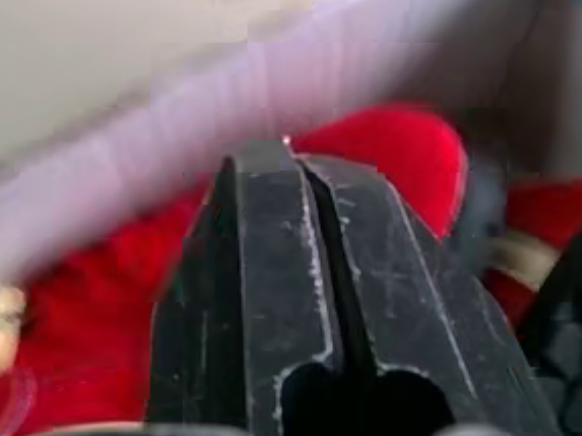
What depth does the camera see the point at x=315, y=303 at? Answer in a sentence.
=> I'd say 2.6 in.
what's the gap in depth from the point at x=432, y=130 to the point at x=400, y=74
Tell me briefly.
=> Close to 1.2 in.
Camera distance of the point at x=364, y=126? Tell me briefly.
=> 5.9 in or so.
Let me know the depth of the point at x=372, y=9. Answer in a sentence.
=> The depth is 5.9 in.
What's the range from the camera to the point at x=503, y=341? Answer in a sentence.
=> The camera is 2.7 in from the point at x=503, y=341.
